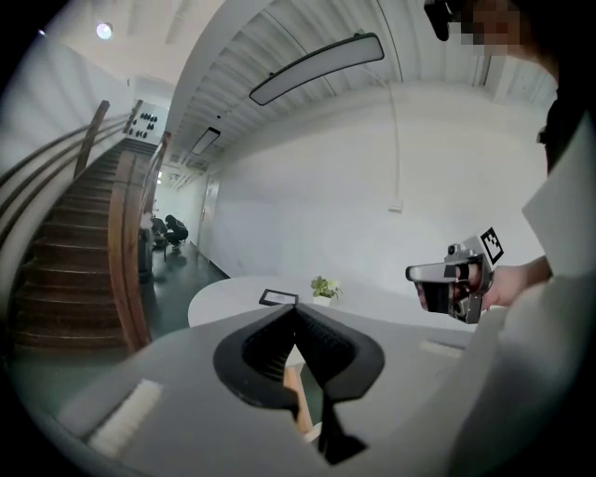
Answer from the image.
Estimate the distance that separates pixel (331, 256) and pixel (238, 293). In feet, please.
=> roughly 2.6 feet
Next, the distance between pixel (281, 207) and pixel (219, 199). In feet, please.
=> roughly 6.0 feet
farther from camera: pixel (219, 199) or pixel (311, 192)?
=> pixel (219, 199)
